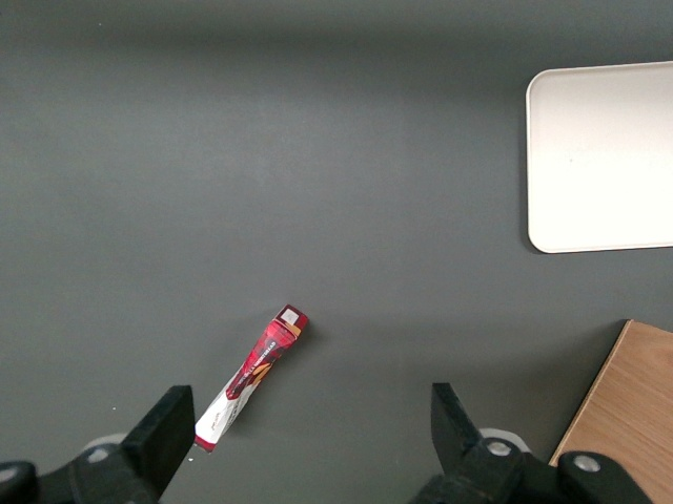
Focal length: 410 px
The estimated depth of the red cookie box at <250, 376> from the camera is 54 cm.
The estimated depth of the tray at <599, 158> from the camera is 60 cm.
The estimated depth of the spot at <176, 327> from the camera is 65 cm.
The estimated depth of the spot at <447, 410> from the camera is 13 cm.
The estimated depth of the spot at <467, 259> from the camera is 62 cm.
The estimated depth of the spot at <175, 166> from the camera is 62 cm.
